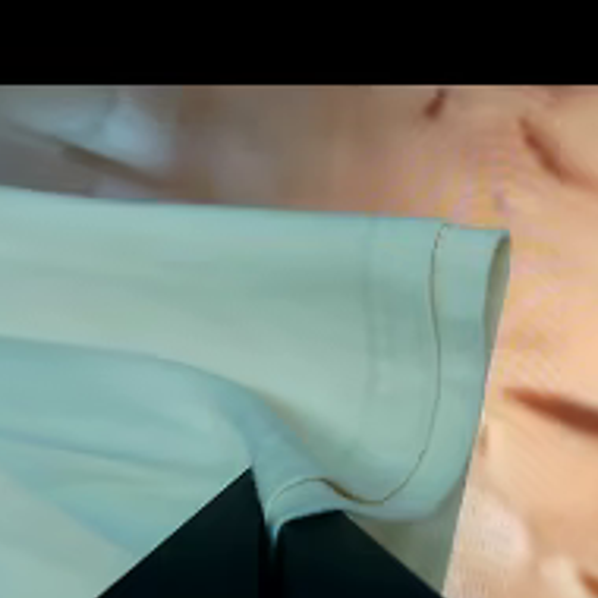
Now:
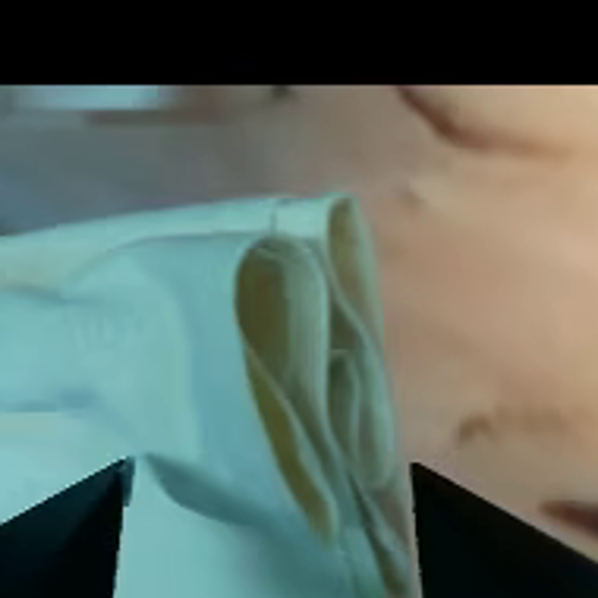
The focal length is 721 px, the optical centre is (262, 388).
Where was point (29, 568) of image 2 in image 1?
on the gripper
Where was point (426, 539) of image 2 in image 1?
on the gripper
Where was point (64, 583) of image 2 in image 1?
on the gripper
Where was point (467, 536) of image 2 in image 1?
on the gripper
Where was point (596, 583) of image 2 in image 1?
on the gripper
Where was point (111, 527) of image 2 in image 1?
on the gripper
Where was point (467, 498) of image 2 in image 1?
on the gripper
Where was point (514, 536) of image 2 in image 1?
on the gripper
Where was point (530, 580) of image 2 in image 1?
on the gripper
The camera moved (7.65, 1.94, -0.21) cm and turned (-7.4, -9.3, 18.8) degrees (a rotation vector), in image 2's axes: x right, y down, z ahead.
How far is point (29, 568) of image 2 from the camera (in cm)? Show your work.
Same point in image 1: it moves with the camera, so can't triangulate
Depth by eye ≈ 14.0 cm
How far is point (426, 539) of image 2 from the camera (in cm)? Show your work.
Same point in image 1: it moves with the camera, so can't triangulate
Depth by eye ≈ 19.0 cm
